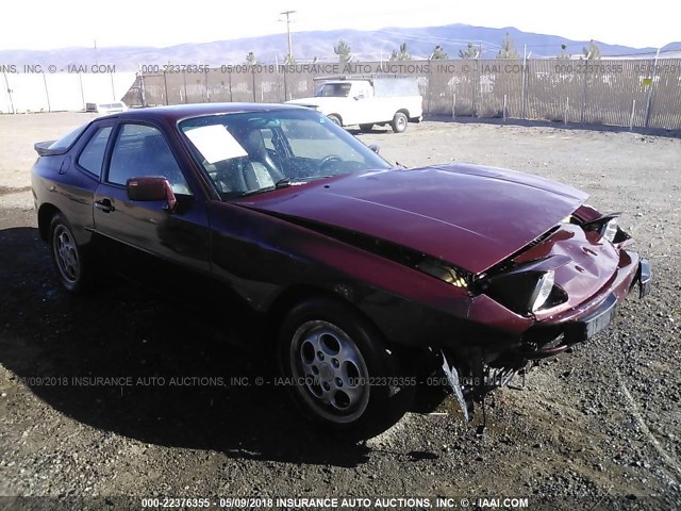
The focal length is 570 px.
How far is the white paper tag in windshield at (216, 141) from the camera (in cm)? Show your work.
Edge pixels: (184, 129), (247, 155)
True size ≈ 43.0 cm
Size in the image = √((247 - 184)² + (155 - 129)²) = 68 px
Depth = focal length · true size / size in the image = 570 · 43.0 / 68 = 360.4 cm
